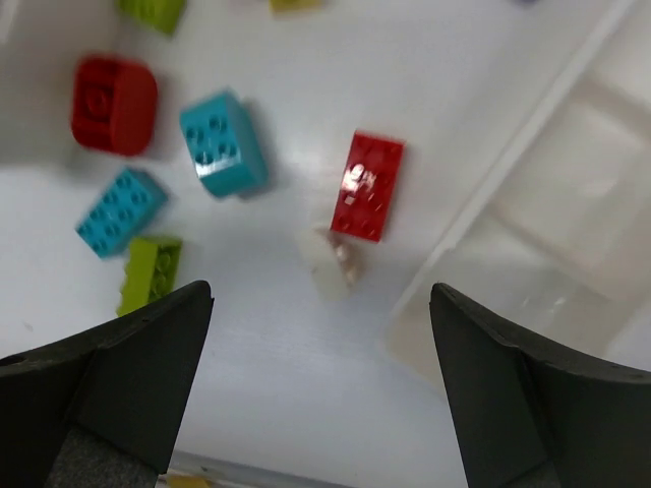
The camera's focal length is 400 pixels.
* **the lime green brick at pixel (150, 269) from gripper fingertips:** 16.6 cm.
